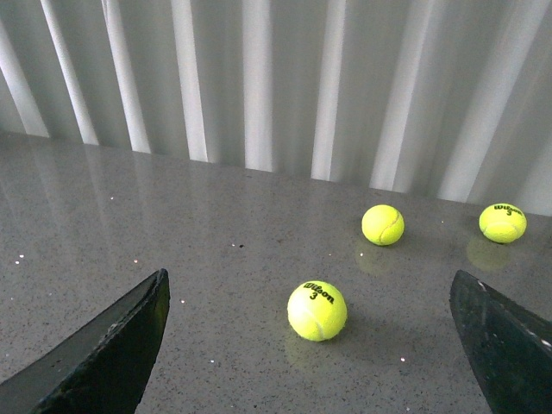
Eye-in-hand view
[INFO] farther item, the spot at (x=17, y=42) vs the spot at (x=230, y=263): The spot at (x=17, y=42)
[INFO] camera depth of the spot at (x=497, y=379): 8.1cm
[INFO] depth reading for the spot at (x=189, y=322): 41.8cm
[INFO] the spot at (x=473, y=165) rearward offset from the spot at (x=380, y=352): 27.1cm
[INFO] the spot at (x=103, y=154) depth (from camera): 84.1cm
